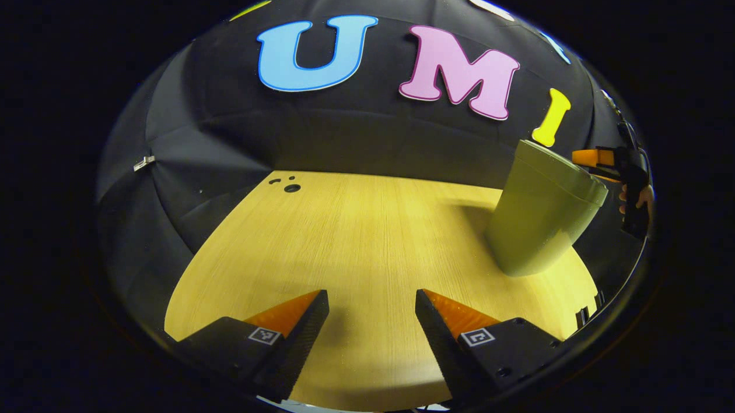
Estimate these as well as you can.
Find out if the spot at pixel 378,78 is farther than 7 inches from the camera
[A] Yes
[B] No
[A]
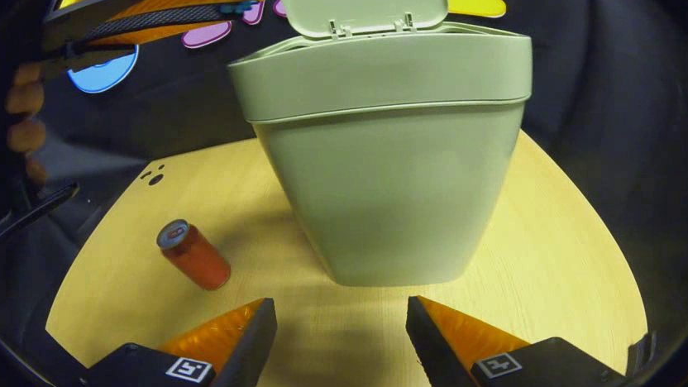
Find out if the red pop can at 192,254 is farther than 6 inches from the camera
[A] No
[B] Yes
[B]
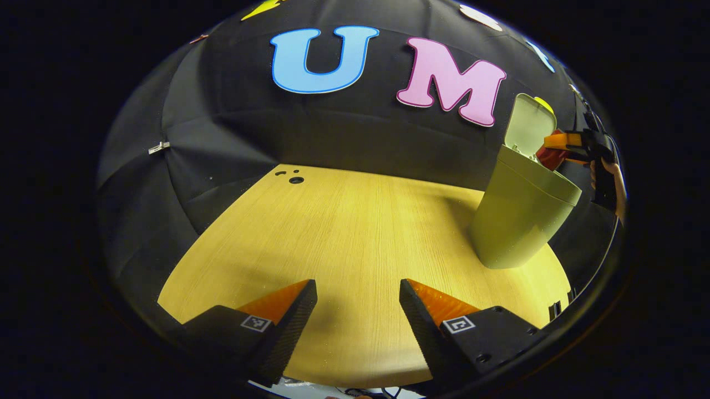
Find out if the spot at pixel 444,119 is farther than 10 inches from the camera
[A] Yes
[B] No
[A]
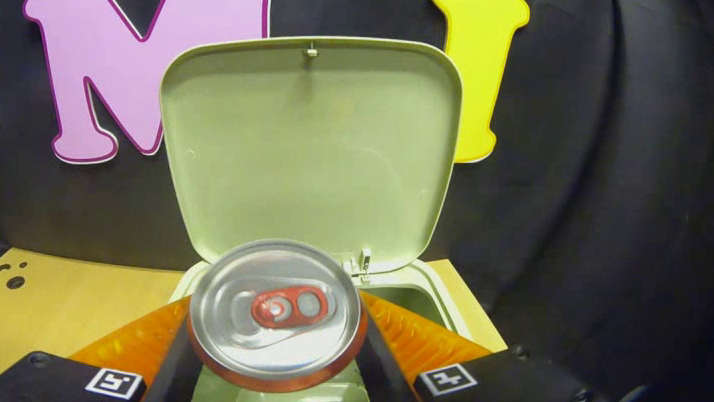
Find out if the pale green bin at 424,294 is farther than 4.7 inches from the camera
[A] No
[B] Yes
[B]
